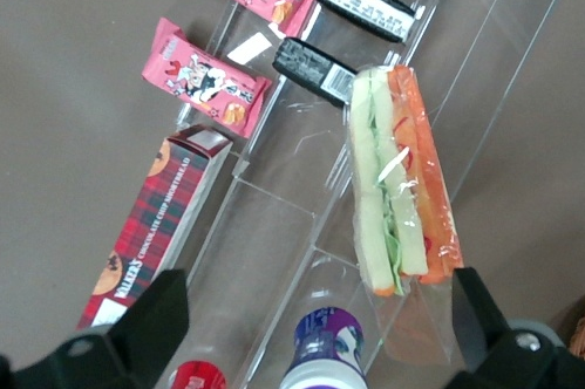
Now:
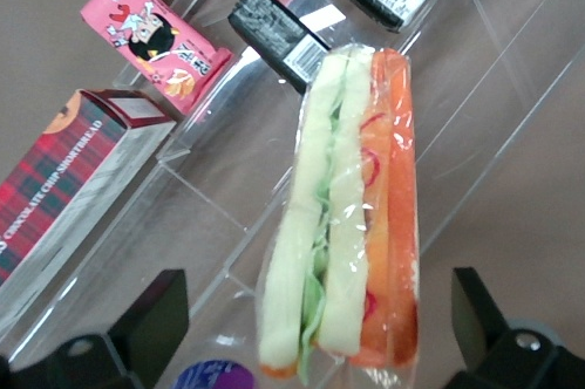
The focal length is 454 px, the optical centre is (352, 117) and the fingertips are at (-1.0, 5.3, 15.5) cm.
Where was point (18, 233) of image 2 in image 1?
[148, 253]
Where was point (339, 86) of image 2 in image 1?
[369, 102]
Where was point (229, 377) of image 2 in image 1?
[334, 317]
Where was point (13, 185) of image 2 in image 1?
[136, 219]
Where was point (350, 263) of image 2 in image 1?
[409, 221]
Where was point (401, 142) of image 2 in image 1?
[422, 134]
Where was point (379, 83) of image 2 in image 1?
[397, 95]
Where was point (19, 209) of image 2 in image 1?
[144, 235]
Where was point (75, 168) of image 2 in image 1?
[178, 196]
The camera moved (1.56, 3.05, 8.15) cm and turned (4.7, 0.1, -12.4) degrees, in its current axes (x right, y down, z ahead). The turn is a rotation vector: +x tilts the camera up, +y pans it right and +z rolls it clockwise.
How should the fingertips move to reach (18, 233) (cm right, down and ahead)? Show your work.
Match in image 1: (148, 253)
Lens distortion: small
With the camera's turn undone = (148, 253) rotated by (-4.7, -0.1, 12.4) degrees = (113, 246)
Shift in x = 113 - 18 = 95 px
Pixels from centre = 113 - 352 = -239 px
Depth = (focal length * move right - pixels from centre * move ahead) / shift = (454 * 1.56 - (-239) * 8.15) / 95 = (708.24 - (-1947.85)) / 95 = 2656.09 / 95 = 28.0 cm
Right of the camera: about -20.9 cm
Down from the camera: about 7.3 cm
From the fingertips = (right, down, depth) - fingertips = (-20.9, 7.3, 28.0) - (-1.0, 5.3, 15.5) = (-19.9, 2.0, 12.5) cm
Between the fingers? no
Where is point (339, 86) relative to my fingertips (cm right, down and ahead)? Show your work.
Match in image 1: (369, 102)
Lens distortion: small
With the camera's turn undone = (369, 102) rotated by (-4.7, -0.1, 12.4) degrees = (367, 143)
Shift in y = 143 - 86 = 57 px
Pixels from centre = 143 - 117 = 26 px
Depth = (focal length * move down - pixels from centre * move ahead) / shift = (454 * 3.05 - 26 * 8.15) / 57 = (1384.7 - 211.9) / 57 = 1172.8 / 57 = 20.6 cm
Right of the camera = (x - centre x) * depth / focal length = (339 - 352) * 20.6 / 454 = -0.6 cm
Down from the camera = (y - centre y) * depth / focal length = (86 - 117) * 20.6 / 454 = -1.4 cm
From the fingertips = (right, down, depth) - fingertips = (-0.6, -1.4, 20.6) - (-1.0, 5.3, 15.5) = (0.4, -6.7, 5.1) cm
Between the fingers? no
